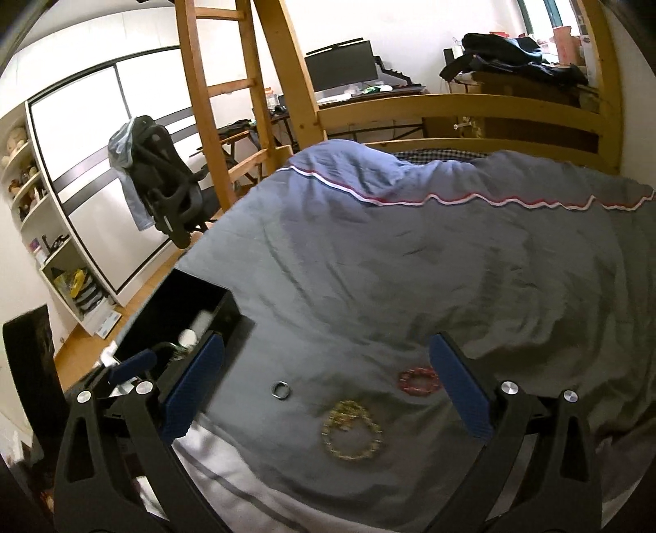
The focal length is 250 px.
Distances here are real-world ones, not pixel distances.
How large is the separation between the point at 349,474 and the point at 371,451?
31 millimetres

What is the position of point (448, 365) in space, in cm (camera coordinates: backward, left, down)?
(-8.8, -4.8, 4.0)

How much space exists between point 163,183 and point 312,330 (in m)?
1.387

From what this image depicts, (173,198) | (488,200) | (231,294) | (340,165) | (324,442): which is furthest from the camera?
(173,198)

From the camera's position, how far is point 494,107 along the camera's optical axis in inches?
20.03

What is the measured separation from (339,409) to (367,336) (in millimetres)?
96

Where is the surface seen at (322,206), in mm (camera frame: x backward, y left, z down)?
(-480, 11, -113)

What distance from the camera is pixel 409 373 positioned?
0.777 ft

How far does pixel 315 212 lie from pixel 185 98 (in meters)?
2.521

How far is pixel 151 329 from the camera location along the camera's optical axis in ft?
1.021

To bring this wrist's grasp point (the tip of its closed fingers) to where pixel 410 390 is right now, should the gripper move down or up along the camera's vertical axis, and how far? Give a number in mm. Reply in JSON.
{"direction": "down", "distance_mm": 87}

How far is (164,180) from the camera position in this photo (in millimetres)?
1177

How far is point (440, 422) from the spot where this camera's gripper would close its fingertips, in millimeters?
155

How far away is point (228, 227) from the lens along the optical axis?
1.524 ft

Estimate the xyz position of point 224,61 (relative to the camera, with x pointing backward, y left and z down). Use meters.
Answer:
(-1.732, 1.013, -2.005)

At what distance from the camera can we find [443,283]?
297mm

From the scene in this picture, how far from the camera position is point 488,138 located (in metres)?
0.586

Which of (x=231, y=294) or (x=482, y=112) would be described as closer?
(x=231, y=294)

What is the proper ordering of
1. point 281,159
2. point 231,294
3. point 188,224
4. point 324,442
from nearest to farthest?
1. point 324,442
2. point 231,294
3. point 281,159
4. point 188,224

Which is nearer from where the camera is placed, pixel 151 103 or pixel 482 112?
pixel 482 112

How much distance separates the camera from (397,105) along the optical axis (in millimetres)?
632

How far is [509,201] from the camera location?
36.2 cm

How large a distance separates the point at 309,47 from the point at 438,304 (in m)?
2.144

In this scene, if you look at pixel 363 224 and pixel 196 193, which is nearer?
pixel 363 224

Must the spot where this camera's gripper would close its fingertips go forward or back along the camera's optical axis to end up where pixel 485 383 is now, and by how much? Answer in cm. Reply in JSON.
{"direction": "back", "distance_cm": 6.4}

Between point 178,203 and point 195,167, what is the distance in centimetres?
92.7

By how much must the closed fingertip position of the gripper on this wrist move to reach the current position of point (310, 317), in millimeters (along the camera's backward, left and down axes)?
(-202, 24, 33)
